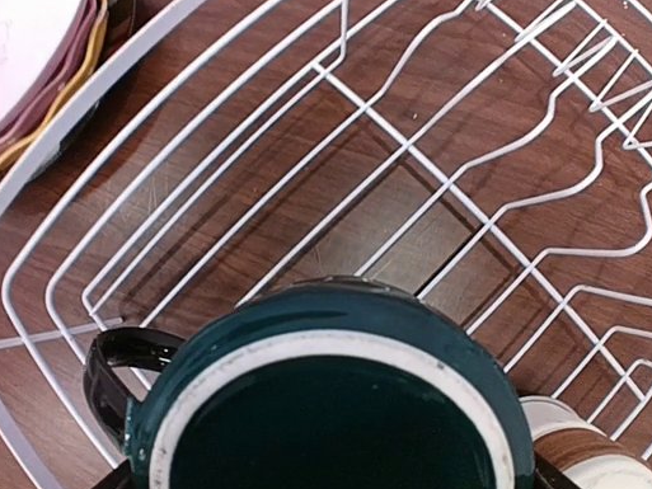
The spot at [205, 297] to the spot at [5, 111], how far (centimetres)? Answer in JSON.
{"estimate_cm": 16.6}
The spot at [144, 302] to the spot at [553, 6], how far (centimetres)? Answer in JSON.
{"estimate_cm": 34.3}
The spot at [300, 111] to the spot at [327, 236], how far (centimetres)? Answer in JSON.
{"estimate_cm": 7.9}
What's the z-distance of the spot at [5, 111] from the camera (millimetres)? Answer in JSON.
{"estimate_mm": 194}
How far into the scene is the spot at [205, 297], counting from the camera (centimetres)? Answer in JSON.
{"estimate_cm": 24.2}
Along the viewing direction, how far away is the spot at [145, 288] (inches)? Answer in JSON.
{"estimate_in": 9.7}
